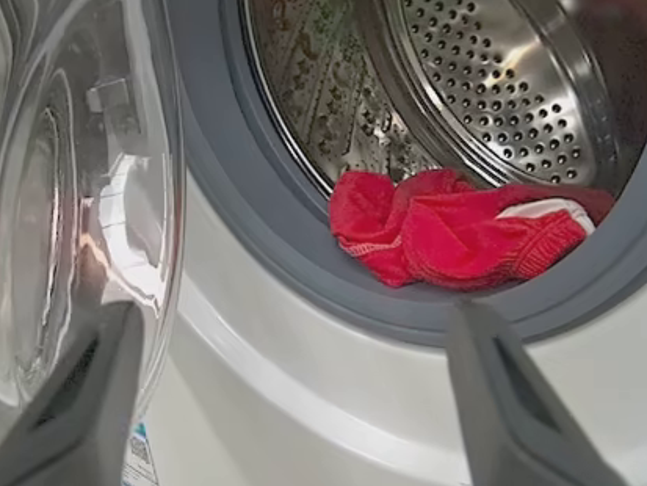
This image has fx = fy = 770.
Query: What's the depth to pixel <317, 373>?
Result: Looks like 49.6 cm.
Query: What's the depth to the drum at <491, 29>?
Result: Looks like 71.4 cm.
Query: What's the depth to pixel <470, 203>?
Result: Looks like 45.7 cm.
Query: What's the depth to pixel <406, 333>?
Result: Looks like 43.8 cm.
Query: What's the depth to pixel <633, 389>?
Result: Looks like 36.4 cm.
